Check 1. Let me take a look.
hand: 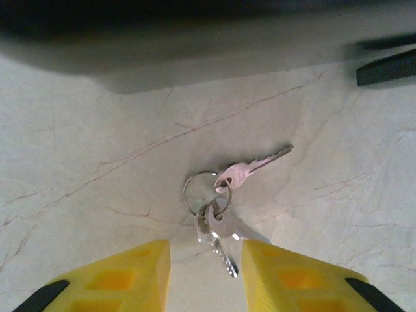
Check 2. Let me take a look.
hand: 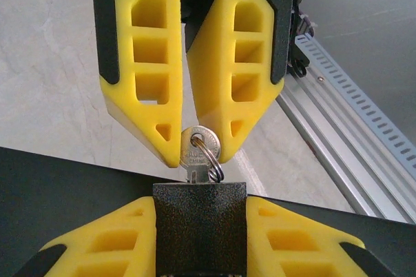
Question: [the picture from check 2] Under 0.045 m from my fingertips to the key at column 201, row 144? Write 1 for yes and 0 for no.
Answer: 1

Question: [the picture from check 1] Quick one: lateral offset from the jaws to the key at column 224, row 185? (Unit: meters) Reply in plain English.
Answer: To line the gripper up with the key at column 224, row 185, it needs to move 0.008 m to the right.

